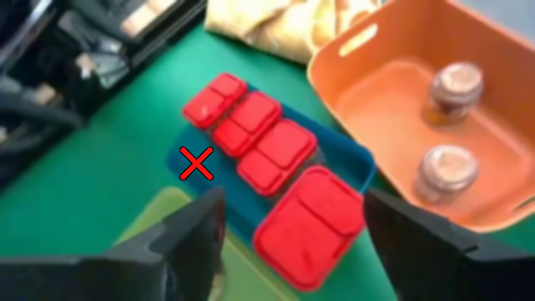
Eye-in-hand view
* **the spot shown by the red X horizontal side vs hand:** left
